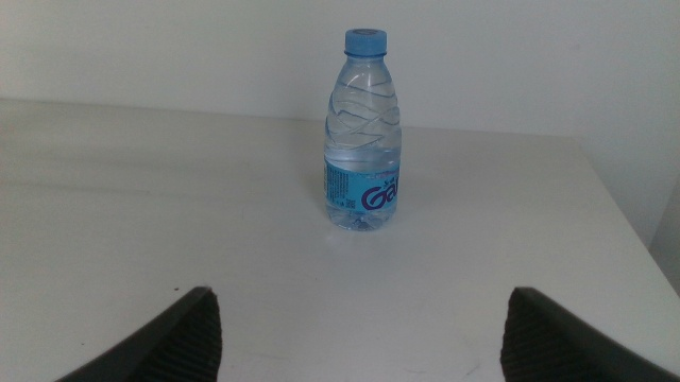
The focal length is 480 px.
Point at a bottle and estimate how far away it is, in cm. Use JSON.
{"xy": [362, 148], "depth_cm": 38.2}
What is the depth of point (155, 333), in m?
0.090
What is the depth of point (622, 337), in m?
0.325
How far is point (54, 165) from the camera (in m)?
0.521
